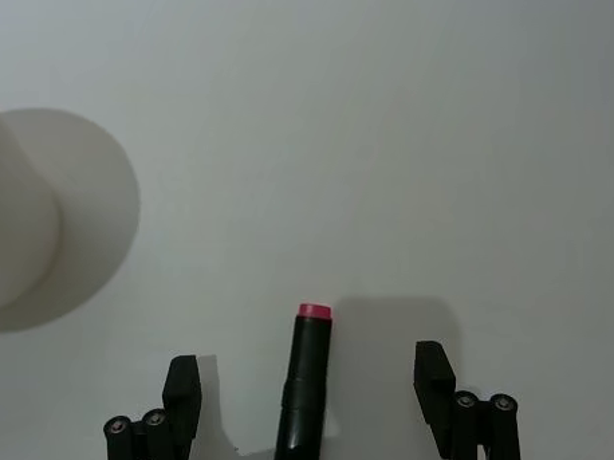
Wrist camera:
Seen from the camera, the spot at pixel (201, 427) lies at a depth of 20.6 cm.
The distance from the camera to the spot at pixel (554, 293) comes out to 22.7 cm.
The real-world distance between the spot at pixel (216, 8) and the spot at pixel (270, 50) is approximately 3.4 cm.
The estimated depth of the spot at pixel (70, 69) from the camera is 23.3 cm.
The z-distance from the camera to the spot at pixel (233, 140) is 22.9 cm.
The spot at pixel (270, 50) sits 24.0 cm from the camera.
